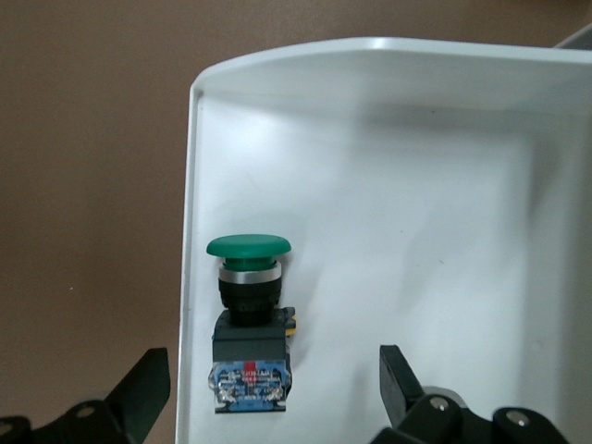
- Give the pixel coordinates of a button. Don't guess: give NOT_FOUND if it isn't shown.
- <247, 319>
